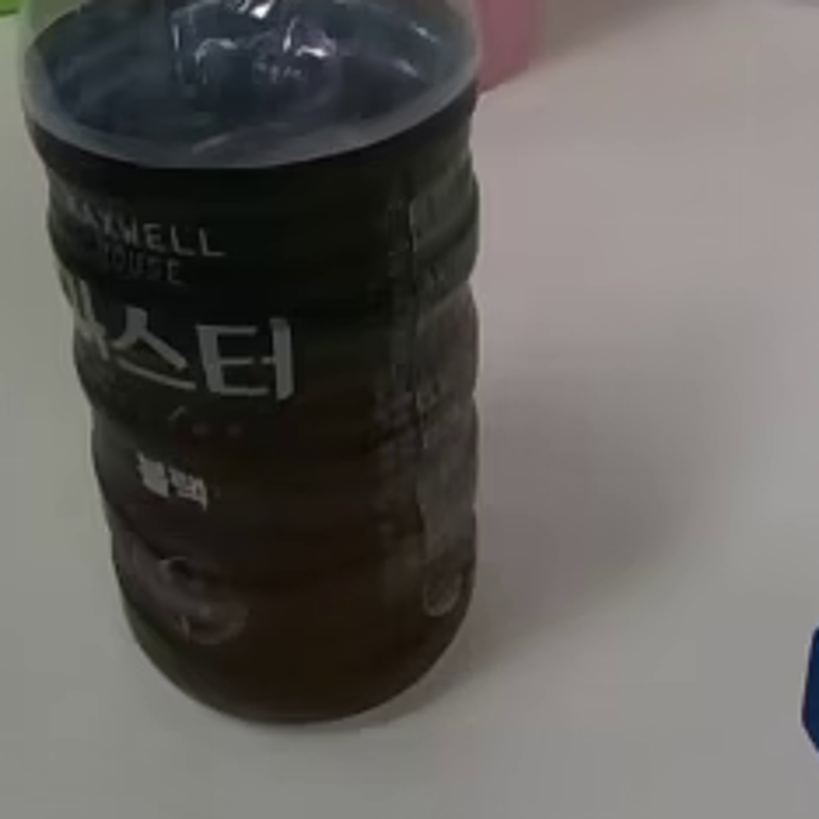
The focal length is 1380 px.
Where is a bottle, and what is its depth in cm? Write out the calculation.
Position in the image: (257, 211)
Opposite edges: (40, 154), (470, 154)
Size in pixels = 470 - 40 = 430 px
True size ≈ 6.1 cm
Depth = focal length · true size / size in pixels = 1380 · 6.1 / 430 = 19.6 cm
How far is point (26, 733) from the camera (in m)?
0.250
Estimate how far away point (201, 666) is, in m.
0.236
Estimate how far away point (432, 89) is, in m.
0.186
